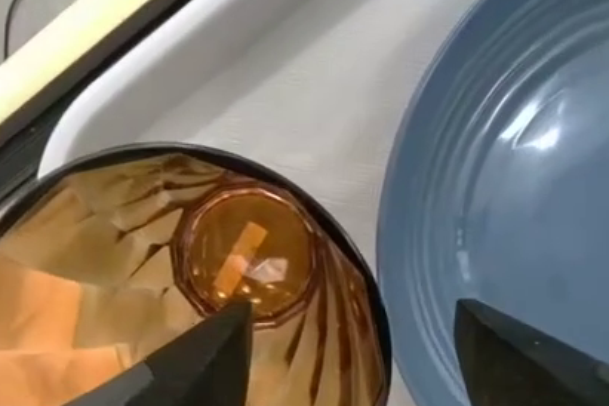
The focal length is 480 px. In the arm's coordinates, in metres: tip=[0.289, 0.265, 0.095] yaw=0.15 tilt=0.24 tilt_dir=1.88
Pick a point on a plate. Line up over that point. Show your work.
Plate: at (584, 205)
Where the gripper would land: (348, 255)
Gap right in the picture ≈ 0.100 m
Gap up in the picture ≈ 0.022 m
Picture right, in the arm's axes = (cos(yaw), sin(yaw)) = (cos(0.15), sin(0.15)) = (0.989, 0.149)
Picture up, in the arm's axes = (-sin(yaw), cos(yaw)) = (-0.149, 0.989)
Move = gap right · picture right + gap up · picture up = 0.100 · (0.989, 0.149) + 0.022 · (-0.149, 0.989) = (0.096, 0.037) m
New position = tip + move = (0.289, 0.265) + (0.096, 0.037) = (0.385, 0.302) m
Distance to move = √(0.096² + 0.037²) = 0.103 m
Lined up before moving (within 0.02 m)? 0.103 ≥ 0.02, so no
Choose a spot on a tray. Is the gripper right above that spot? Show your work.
Tray: at (274, 74)
Where the gripper would land: (348, 255)
Gap right in the picture ≈ -0.032 m
Gap up in the picture ≈ 0.078 m
Picture right, in the arm's axes = (cos(yaw), sin(yaw)) = (cos(0.15), sin(0.15)) = (0.989, 0.149)
Picture up, in the arm's axes = (-sin(yaw), cos(yaw)) = (-0.149, 0.989)
Move = gap right · picture right + gap up · picture up = -0.032 · (0.989, 0.149) + 0.078 · (-0.149, 0.989) = (-0.043, 0.072) m
New position = tip + move = (0.289, 0.265) + (-0.043, 0.072) = (0.246, 0.337) m
Distance to move = √((-0.043)² + 0.072²) = 0.084 m
Lined up (within 0.02 m)? 0.084 ≥ 0.02, so no
